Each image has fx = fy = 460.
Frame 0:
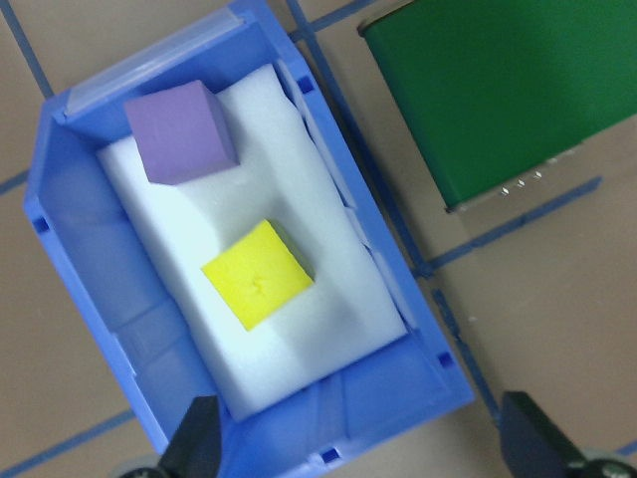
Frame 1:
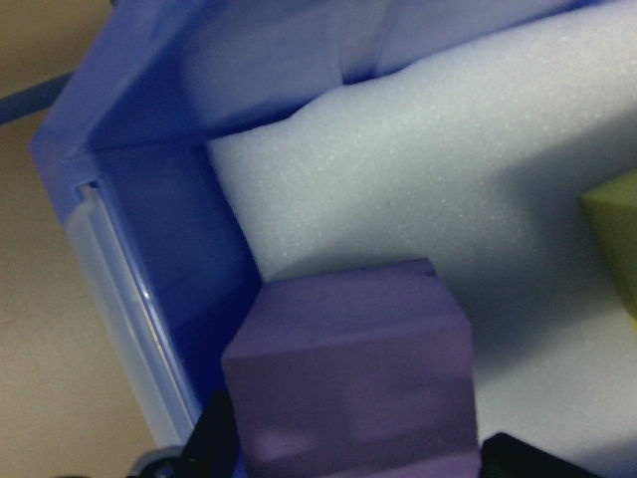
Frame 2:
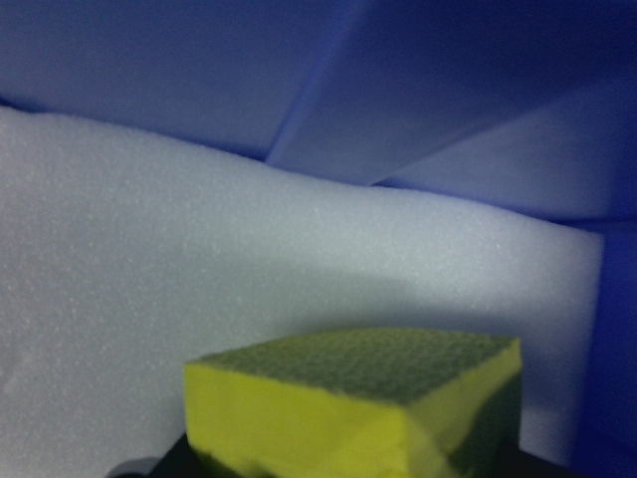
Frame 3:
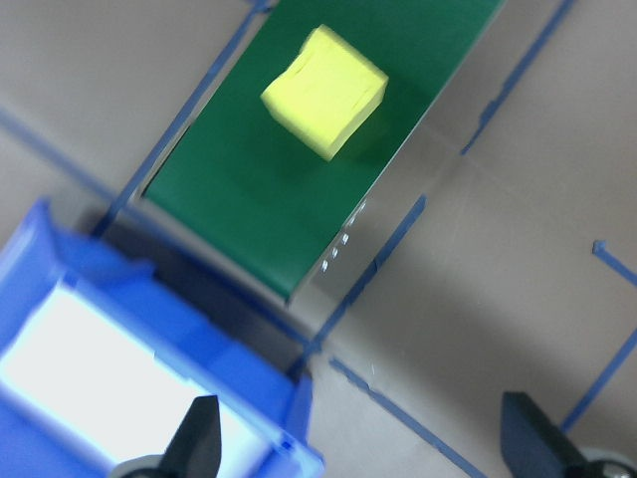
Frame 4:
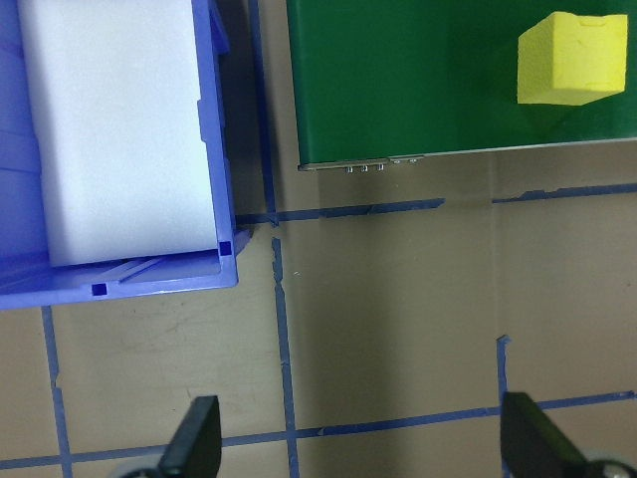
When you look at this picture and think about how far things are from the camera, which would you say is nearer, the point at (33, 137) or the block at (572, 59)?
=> The block at (572, 59) is closer.
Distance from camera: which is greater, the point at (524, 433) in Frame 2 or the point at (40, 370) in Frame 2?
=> The point at (524, 433) in Frame 2.
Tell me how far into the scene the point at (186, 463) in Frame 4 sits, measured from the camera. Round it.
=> Close to 11cm.
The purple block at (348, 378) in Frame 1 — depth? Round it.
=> Looks like 12cm.
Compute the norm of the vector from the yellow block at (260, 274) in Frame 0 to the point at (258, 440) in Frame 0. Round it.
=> Somewhere around 13cm.
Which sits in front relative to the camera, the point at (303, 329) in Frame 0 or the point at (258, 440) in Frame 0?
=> The point at (258, 440) in Frame 0, I think.
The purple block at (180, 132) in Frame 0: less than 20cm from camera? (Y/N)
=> N
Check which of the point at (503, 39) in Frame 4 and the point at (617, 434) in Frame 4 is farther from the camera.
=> The point at (617, 434) in Frame 4 is further away.
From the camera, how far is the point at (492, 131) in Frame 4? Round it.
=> 41cm, roughly.
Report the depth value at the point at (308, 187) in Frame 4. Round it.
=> I'd estimate 48cm.
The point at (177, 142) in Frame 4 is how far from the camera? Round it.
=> The point at (177, 142) in Frame 4 sits about 44cm away.
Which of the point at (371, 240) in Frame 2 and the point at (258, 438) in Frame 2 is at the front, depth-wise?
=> The point at (258, 438) in Frame 2 is closer.
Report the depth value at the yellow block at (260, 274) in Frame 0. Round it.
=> Looks like 35cm.
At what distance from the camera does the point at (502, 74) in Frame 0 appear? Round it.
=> Roughly 34cm.
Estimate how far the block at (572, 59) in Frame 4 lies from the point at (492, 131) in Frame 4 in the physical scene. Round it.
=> That's roughly 8cm.
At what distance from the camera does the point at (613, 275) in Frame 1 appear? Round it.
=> Around 17cm.
